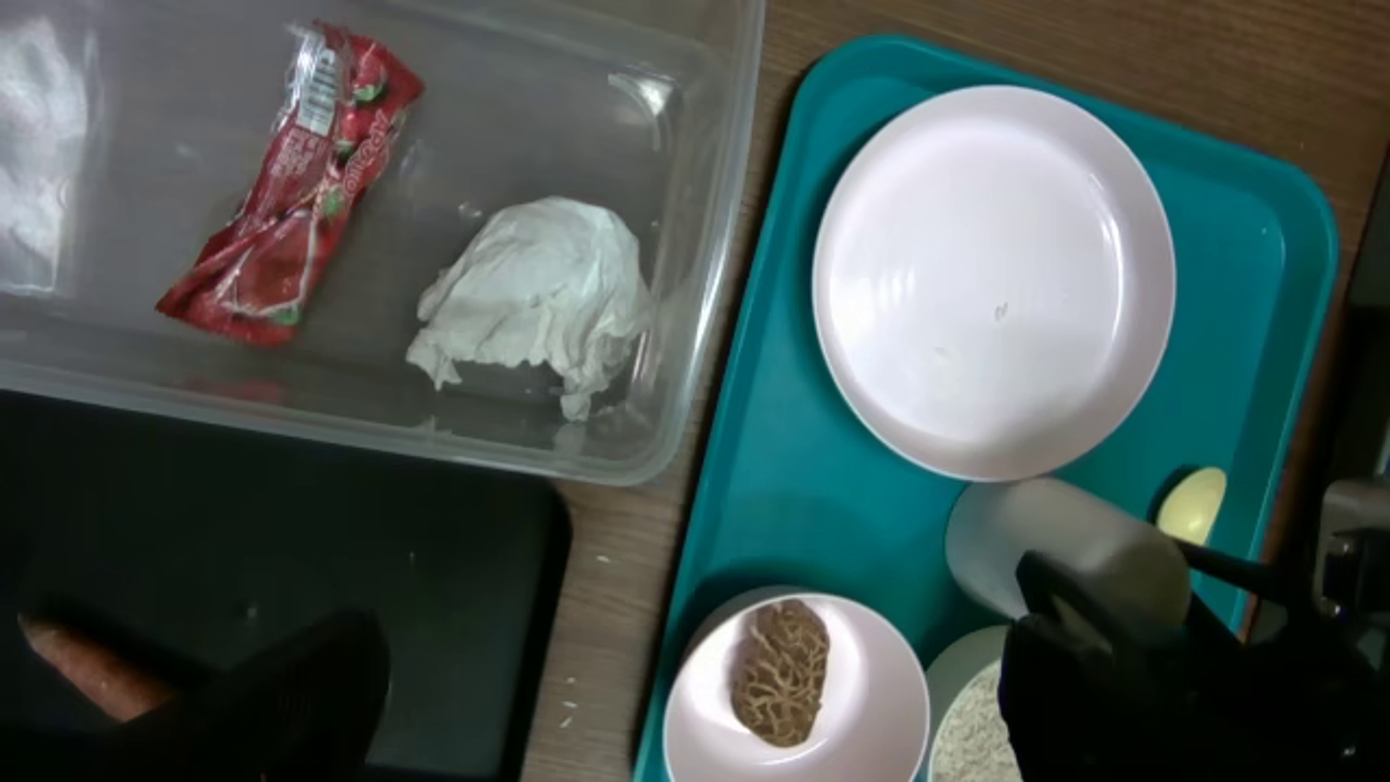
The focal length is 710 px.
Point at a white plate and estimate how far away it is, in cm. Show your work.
Position in the image: (995, 283)
Edges: (993, 87), (993, 478)
Size in pixels = 478 − 87 = 391 px
Real size ≈ 18.8 cm
Distance = focal length × real size ÷ size in pixels = 710 × 18.8 ÷ 391 = 34.1 cm
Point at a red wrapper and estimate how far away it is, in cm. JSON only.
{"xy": [244, 292], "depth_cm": 28.4}
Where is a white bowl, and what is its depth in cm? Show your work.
Position in the image: (865, 746)
Edges: (674, 685), (926, 685)
Size in pixels = 926 − 674 = 252 px
Real size ≈ 11.4 cm
Distance = focal length × real size ÷ size in pixels = 710 × 11.4 ÷ 252 = 32.1 cm
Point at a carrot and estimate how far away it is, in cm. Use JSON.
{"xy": [114, 683], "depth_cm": 29.7}
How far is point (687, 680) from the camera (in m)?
0.323
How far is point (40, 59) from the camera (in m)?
0.288
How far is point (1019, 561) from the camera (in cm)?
30.0
